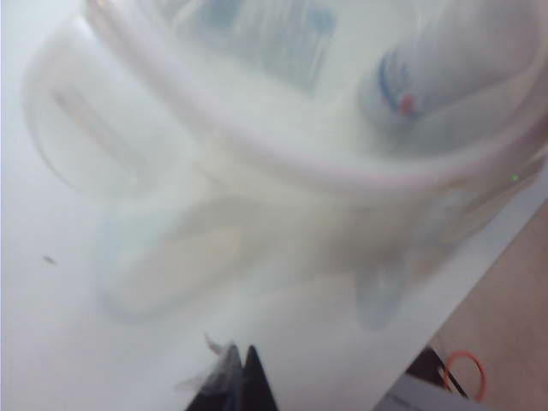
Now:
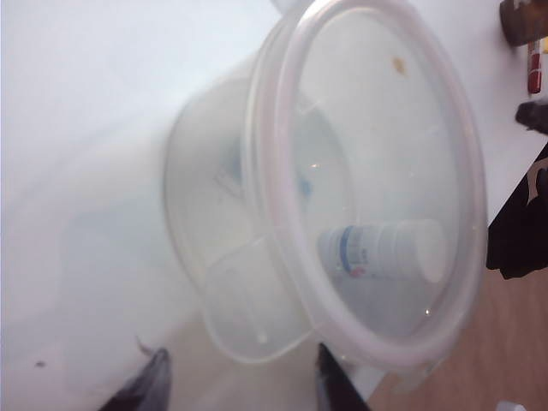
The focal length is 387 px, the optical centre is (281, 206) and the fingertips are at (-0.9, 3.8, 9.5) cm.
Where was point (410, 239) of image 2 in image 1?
[453, 17]
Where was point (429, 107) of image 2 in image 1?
out of view
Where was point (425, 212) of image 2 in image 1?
out of view
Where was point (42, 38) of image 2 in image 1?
out of view
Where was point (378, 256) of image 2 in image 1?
[420, 64]
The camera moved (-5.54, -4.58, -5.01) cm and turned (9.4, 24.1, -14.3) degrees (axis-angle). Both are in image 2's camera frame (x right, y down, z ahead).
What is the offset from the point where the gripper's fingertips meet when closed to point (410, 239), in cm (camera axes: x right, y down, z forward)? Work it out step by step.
Match in image 1: (453, 17)
Lens distortion: small
Corrected for the turn = (453, 17) rotated by (-9.4, -24.1, 14.3) degrees = (304, 127)
Disparity in y = 127 − 239 = -112 px
Pixels from centre = 127 − 206 = -79 px
Depth = (focal length × move down − pixels from centre × move ahead) / disparity = (387 × (-4.58) − (-79) × (-5.01)) / (-112) = (-1772.46 − 395.79) / (-112) = -2168.25 / (-112) = 19.4 cm
Right of the camera = (x − centre x) × depth / focal length = (410 − 281) × 19.4 / 387 = 6.5 cm
Down from the camera = (y − centre y) × depth / focal length = (239 − 206) × 19.4 / 387 = 1.7 cm
From the fingertips = (right, down, depth) − fingertips = (6.5, 1.7, 19.4) − (-0.9, 3.8, 9.5) = (7.4, -2.1, 9.9) cm
Between the fingers? no
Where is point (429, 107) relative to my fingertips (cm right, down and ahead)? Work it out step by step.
Match in image 1: out of view, so can't triangulate
Depth by eye ≈ 20.8 cm
Right of the camera = (x − centre x) × depth / focal length = (429 − 281) × 20.8 / 387 = 8.0 cm
Down from the camera = (y − centre y) × depth / focal length = (107 − 206) × 20.8 / 387 = -5.3 cm
From the fingertips = (right, down, depth) − fingertips = (8.0, -5.3, 20.8) − (-0.9, 3.8, 9.5) = (8.9, -9.1, 11.3) cm
Between the fingers? no
